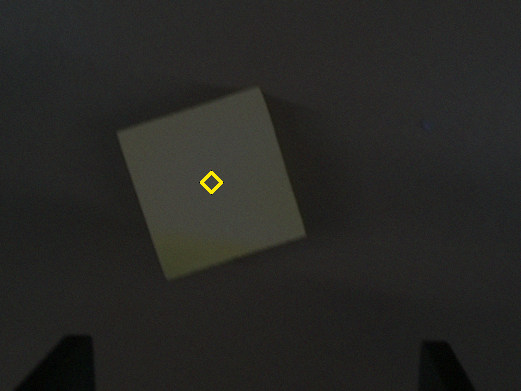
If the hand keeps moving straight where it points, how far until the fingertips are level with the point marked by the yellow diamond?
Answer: about 6.2 cm
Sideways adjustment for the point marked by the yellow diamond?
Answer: 2.2 cm to the left
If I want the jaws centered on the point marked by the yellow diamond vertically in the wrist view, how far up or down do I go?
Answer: 4.8 cm up
